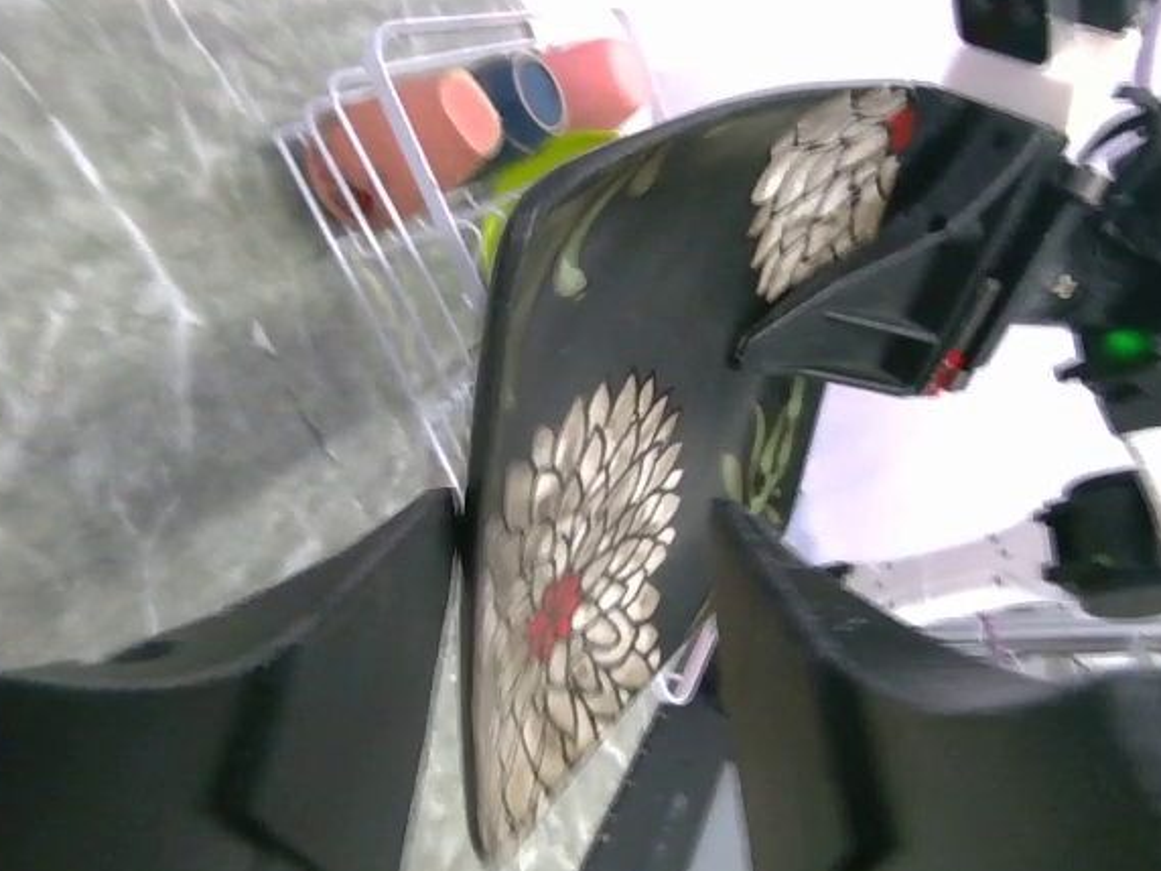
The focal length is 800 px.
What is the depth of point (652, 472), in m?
0.235
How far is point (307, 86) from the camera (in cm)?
46.6
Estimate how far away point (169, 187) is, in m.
0.382
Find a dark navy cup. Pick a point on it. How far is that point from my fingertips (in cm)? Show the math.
Where the fingertips would meet: at (584, 513), depth ≈ 14.9 cm
Dark navy cup: at (518, 80), depth ≈ 46.9 cm
Ahead = object depth − fingertip depth = 46.9 − 14.9 = 32.0 cm
Right of the fingertips ≈ -5.2 cm
Down from the fingertips ≈ -21.9 cm
Straight-line distance = √(ahead² + right² + down²) = √(32.0² + (-5.2)² + (-21.9)²) = 39.1 cm
